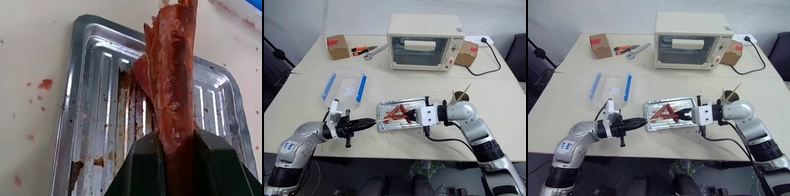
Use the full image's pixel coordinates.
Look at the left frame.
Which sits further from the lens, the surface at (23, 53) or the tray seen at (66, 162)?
the surface at (23, 53)
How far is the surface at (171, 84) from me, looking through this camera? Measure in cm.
8.9 cm
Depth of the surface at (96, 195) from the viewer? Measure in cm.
15.7 cm
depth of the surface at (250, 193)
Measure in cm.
6.3 cm
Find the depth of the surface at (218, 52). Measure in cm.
28.8 cm
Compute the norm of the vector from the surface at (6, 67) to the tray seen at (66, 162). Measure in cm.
6.5 cm
